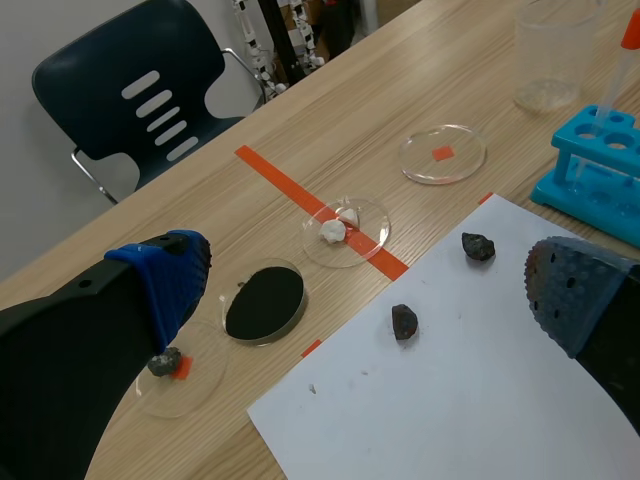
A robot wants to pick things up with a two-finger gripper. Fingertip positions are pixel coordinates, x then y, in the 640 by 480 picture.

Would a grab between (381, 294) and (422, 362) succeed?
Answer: Yes

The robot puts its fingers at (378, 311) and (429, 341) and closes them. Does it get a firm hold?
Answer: Yes

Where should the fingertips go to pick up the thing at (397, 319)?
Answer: [[380, 327], [431, 321]]

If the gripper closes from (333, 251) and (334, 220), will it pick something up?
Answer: No

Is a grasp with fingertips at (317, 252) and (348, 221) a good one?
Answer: No

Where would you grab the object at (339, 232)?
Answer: [[315, 229], [354, 241]]

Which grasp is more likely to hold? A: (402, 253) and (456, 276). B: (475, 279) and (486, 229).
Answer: B

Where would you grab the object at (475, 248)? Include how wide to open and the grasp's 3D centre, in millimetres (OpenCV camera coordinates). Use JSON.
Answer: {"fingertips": [[472, 277], [483, 230]], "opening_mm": 51, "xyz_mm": [132, 5, 335]}

